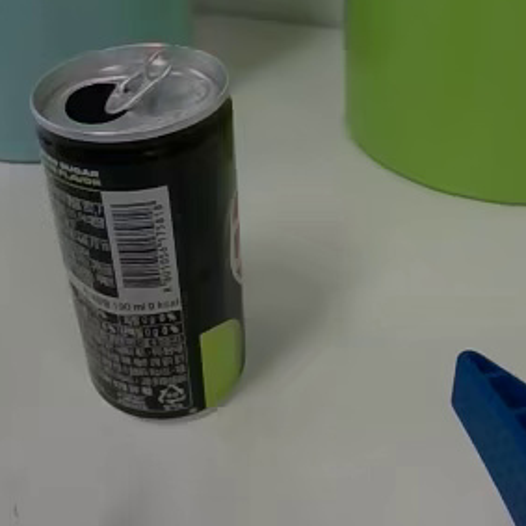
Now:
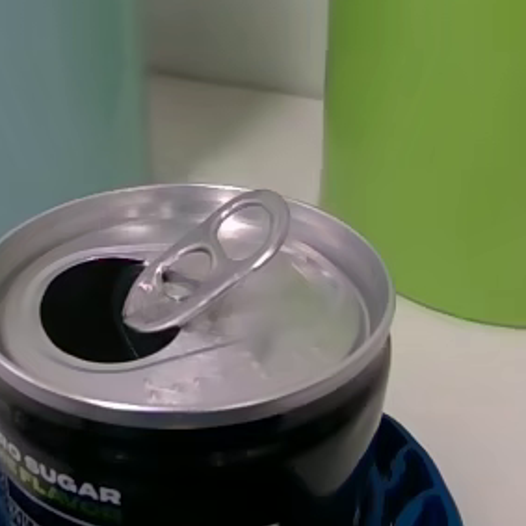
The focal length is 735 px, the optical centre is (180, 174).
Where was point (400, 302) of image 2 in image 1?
[403, 183]
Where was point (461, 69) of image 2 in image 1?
out of view
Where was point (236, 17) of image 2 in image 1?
out of view
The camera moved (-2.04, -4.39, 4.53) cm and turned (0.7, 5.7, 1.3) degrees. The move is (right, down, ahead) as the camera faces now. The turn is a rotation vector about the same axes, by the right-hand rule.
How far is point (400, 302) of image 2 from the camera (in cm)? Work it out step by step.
Same point in image 1: (403, 183)
Lens distortion: small
With the camera's turn undone = (403, 183) rotated by (-0.7, -5.7, -1.3) degrees = (326, 188)
Disparity in y = 188 - 302 = -114 px
Pixels from centre = 188 - 174 = 14 px
Depth = (focal length * move down - pixels from centre * move ahead) / disparity = (735 * (-4.39) - 14 * 4.53) / (-114) = (-3226.65 - 63.42) / (-114) = -3290.07 / (-114) = 28.9 cm
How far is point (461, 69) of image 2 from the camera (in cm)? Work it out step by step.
Same point in image 1: out of view, so can't triangulate
Depth by eye ~ 22.9 cm
